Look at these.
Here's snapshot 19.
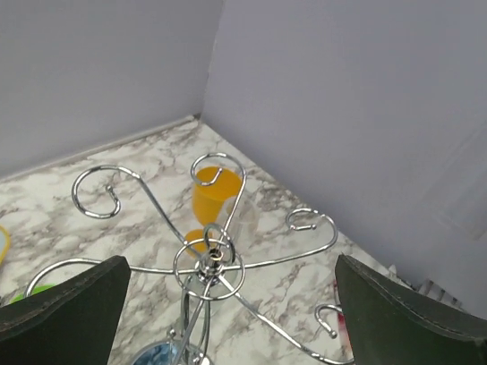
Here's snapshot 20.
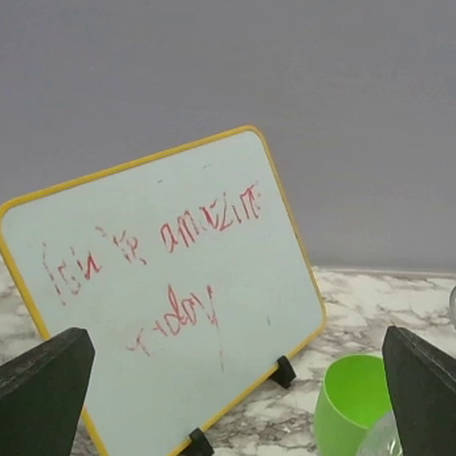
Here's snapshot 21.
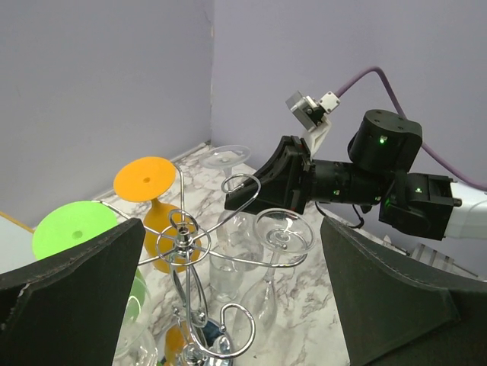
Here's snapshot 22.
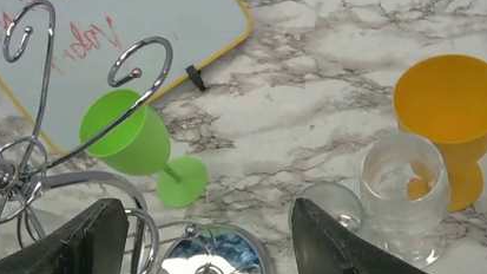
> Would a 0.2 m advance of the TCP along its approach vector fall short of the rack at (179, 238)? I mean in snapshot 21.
no
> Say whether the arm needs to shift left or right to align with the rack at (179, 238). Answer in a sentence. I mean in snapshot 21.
Aligning the TCP with the rack at (179, 238) requires a shift to the left.
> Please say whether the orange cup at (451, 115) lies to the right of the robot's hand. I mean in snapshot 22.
yes
